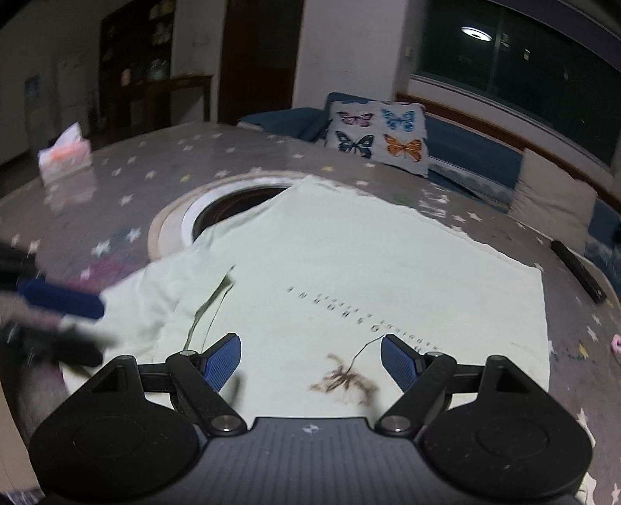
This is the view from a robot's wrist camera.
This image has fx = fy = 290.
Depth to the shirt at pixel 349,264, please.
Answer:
0.297 m
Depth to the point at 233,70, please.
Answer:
2.174 m
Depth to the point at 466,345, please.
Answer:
0.223 m
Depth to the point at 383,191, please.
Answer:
0.472 m
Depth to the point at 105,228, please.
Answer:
0.296 m
